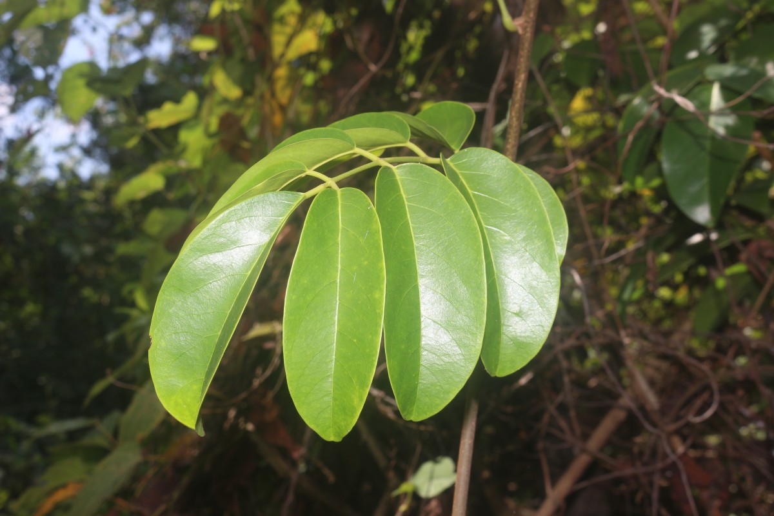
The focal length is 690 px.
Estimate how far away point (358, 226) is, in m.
0.227
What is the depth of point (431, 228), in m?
0.226
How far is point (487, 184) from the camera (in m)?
0.245
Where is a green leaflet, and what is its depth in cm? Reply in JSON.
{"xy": [429, 287], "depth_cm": 21.9}
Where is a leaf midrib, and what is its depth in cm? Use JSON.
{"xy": [415, 268], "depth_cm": 22.2}
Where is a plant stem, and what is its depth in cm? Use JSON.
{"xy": [365, 168], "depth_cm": 24.7}
